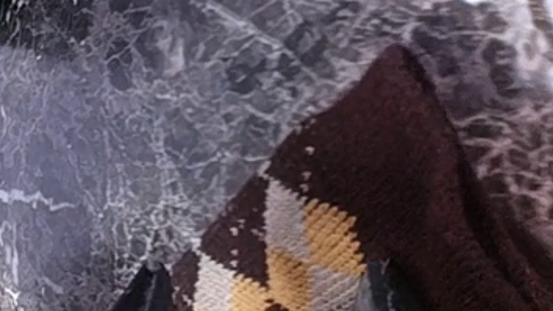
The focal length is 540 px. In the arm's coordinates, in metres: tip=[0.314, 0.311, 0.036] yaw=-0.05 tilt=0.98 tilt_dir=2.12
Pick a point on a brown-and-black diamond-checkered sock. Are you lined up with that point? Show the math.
Brown-and-black diamond-checkered sock: pixel (371, 182)
Where the gripper would land if lowered vertically: (334, 280)
Offset right in the picture ≈ 0.006 m
Offset up in the picture ≈ 0.018 m
Picture right, in the arm's axes = (cos(yaw), sin(yaw)) = (cos(-0.05), sin(-0.05)) = (0.999, -0.050)
Picture up, in the arm's axes = (-sin(yaw), cos(yaw)) = (0.050, 0.999)
Move = offset right · picture right + offset up · picture up = 0.006 · (0.999, -0.050) + 0.018 · (0.050, 0.999) = (0.007, 0.018) m
New position = tip + move = (0.314, 0.311) + (0.007, 0.018) = (0.321, 0.329) m
Distance to move = √(0.007² + 0.018²) = 0.019 m
Lined up (within 0.02 m)? 0.019 < 0.02, so yes
